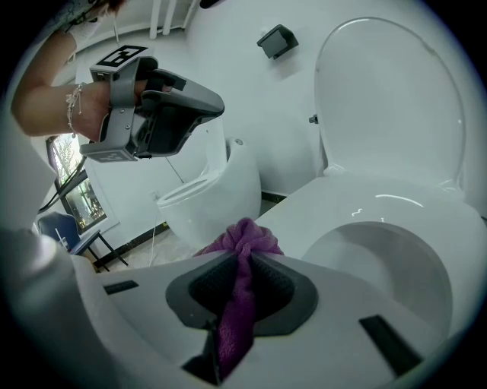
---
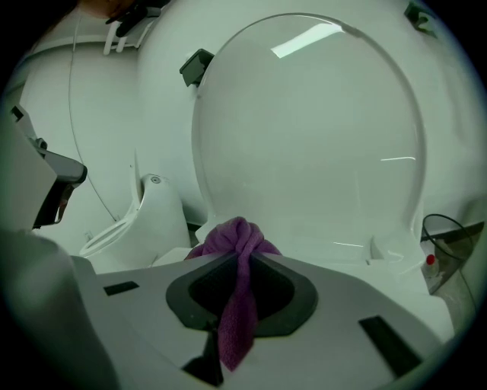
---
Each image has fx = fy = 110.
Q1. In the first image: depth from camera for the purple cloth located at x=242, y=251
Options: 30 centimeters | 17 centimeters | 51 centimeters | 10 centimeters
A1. 10 centimeters

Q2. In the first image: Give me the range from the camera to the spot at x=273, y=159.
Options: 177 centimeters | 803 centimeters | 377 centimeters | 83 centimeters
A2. 83 centimeters

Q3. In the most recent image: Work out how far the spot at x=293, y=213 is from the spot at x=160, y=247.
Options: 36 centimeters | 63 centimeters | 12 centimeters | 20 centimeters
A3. 63 centimeters

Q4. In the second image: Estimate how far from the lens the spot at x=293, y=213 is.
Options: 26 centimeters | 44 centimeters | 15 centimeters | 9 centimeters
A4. 15 centimeters

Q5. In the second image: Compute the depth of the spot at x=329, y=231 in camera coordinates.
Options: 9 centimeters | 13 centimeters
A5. 13 centimeters

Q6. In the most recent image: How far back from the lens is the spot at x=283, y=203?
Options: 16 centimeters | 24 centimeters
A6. 16 centimeters

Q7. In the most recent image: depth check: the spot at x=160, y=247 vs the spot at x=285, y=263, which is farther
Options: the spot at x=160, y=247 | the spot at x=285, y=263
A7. the spot at x=160, y=247

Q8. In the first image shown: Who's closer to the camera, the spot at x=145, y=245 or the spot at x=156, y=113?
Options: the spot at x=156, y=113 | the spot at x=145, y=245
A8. the spot at x=156, y=113

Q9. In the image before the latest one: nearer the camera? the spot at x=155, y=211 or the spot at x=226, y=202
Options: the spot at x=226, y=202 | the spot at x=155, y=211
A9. the spot at x=226, y=202

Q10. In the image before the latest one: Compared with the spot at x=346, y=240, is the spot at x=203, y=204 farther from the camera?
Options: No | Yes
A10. Yes

